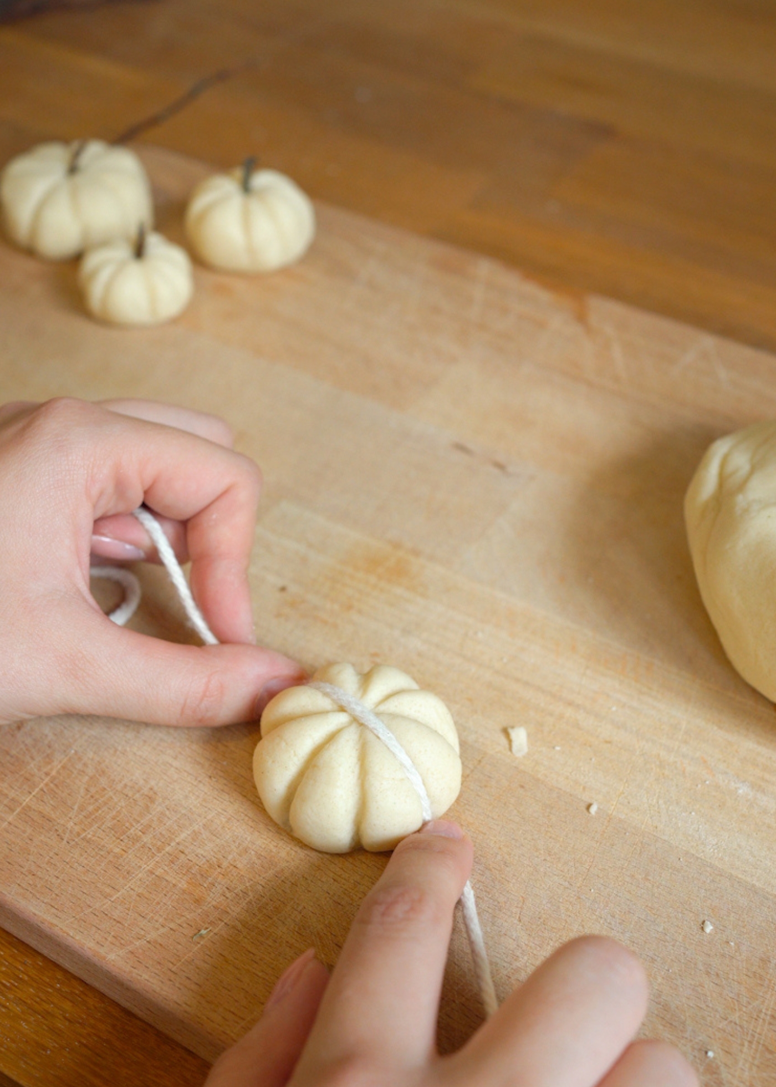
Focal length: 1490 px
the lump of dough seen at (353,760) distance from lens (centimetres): 31.4
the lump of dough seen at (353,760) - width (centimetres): 4.4
